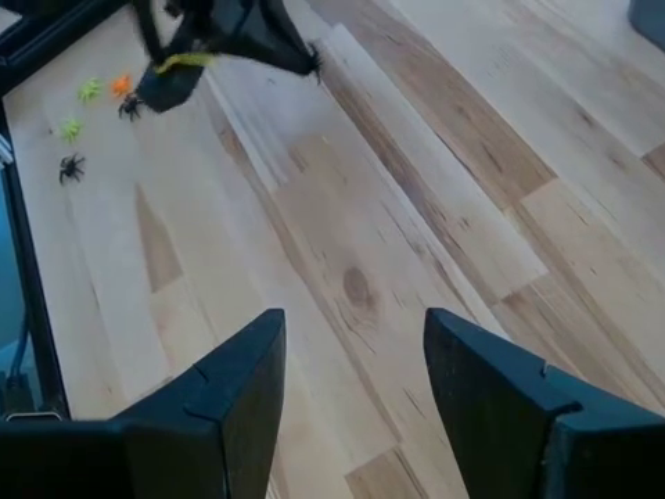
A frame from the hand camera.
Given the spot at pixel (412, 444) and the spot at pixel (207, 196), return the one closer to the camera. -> spot at pixel (412, 444)
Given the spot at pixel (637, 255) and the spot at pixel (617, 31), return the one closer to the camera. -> spot at pixel (637, 255)
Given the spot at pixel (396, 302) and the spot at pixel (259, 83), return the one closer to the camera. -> spot at pixel (396, 302)
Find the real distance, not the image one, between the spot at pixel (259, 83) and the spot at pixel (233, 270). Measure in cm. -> 17.9
